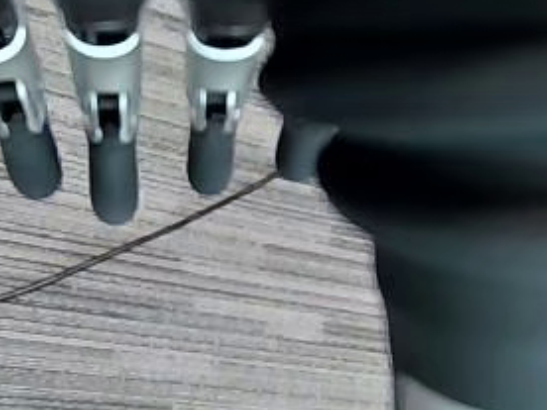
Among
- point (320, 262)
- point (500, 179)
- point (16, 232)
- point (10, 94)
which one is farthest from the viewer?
point (320, 262)

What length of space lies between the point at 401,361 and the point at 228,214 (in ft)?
2.028

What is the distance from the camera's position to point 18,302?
1.829ft

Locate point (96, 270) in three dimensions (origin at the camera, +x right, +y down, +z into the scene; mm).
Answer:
(-185, 66, 605)

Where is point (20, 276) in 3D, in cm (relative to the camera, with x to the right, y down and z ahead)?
(-25.0, 6.8, 56.3)

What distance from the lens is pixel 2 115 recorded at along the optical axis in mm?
142

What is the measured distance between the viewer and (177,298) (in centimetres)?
64.4

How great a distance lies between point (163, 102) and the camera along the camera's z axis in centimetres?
69.2

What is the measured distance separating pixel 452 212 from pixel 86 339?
570 mm

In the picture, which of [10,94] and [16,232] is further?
[16,232]

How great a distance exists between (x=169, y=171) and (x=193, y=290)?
136 mm

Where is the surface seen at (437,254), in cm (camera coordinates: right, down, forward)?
(1.8, 0.6, 7.1)

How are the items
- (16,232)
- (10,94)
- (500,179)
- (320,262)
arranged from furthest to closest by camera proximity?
1. (320,262)
2. (16,232)
3. (10,94)
4. (500,179)

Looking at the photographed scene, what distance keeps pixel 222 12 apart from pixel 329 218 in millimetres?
648

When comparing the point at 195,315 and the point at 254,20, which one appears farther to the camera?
the point at 195,315

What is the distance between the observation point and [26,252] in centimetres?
57.2

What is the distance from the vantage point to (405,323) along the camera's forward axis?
0.082 meters

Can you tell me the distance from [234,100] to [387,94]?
0.361ft

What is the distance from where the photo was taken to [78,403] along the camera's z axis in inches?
22.10

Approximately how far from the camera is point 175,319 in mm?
637

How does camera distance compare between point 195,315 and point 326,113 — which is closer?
point 326,113

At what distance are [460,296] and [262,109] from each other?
2.294 feet

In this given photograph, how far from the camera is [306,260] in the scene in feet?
2.438
